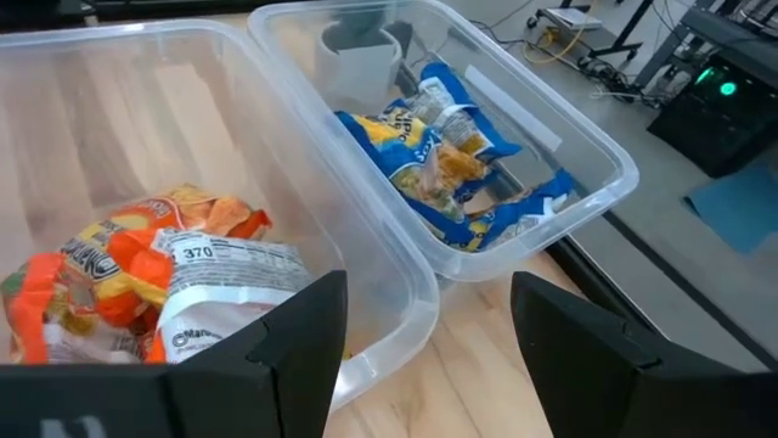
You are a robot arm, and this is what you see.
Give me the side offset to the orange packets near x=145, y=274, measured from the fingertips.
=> 0.127 meters to the left
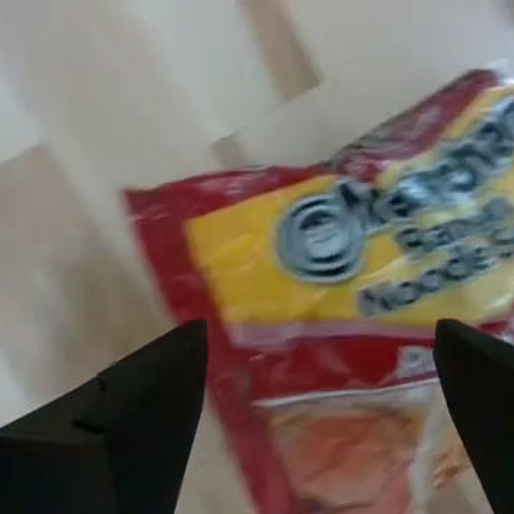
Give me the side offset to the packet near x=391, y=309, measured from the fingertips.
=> 0.017 meters to the right
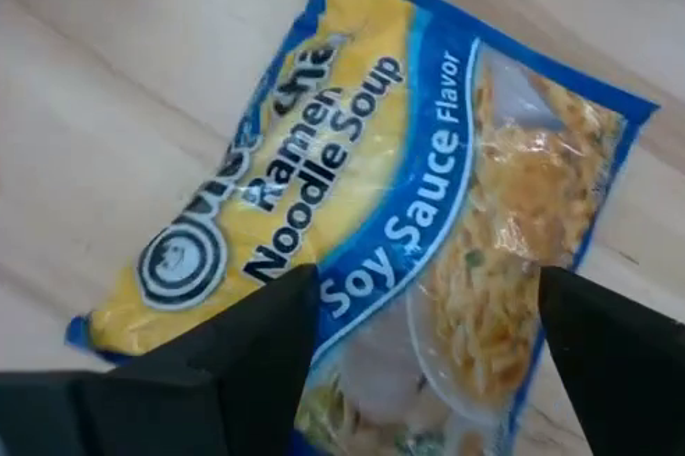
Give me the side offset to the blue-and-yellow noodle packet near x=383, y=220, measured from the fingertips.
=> 0.012 meters to the left
